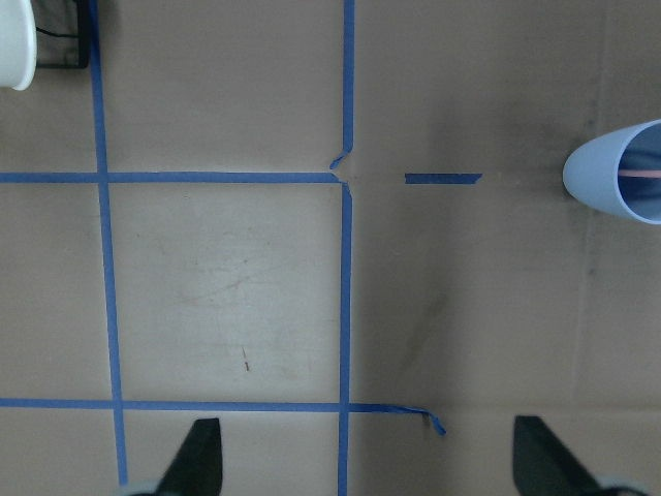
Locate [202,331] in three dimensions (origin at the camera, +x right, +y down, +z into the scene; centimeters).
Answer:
(-13.6, 8.6, 49.2)

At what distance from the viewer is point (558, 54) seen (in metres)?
0.444

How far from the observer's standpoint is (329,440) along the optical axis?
1.668ft

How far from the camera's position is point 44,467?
1.704ft

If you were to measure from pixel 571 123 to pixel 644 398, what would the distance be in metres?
0.295

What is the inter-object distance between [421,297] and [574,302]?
6.05 inches

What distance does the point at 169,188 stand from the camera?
0.469 meters

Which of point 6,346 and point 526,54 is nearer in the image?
point 526,54

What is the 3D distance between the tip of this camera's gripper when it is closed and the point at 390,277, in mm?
324

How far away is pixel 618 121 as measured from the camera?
17.82 inches

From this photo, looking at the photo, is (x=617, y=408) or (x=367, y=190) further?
(x=617, y=408)

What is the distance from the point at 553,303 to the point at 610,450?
176 mm

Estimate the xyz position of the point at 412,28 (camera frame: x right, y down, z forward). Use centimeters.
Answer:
(7.2, -20.3, 44.2)

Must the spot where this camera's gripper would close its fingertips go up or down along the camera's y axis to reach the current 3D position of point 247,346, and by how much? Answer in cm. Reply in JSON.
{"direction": "down", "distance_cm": 4.4}

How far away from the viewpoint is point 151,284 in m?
0.485

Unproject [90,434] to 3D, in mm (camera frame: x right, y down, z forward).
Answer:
(-263, 201, 512)

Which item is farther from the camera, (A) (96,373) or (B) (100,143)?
(A) (96,373)

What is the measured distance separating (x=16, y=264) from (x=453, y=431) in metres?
0.484

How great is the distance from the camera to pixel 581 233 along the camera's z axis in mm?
470

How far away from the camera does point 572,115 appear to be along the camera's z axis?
1.484 ft

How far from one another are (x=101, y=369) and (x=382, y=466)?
1.032 feet

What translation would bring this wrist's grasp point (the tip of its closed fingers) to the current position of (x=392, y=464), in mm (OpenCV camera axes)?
(50, 174, 351)

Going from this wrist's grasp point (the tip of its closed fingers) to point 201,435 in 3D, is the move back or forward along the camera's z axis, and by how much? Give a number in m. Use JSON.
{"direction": "back", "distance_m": 0.029}

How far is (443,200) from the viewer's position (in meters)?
0.467

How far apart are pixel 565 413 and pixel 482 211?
0.233m
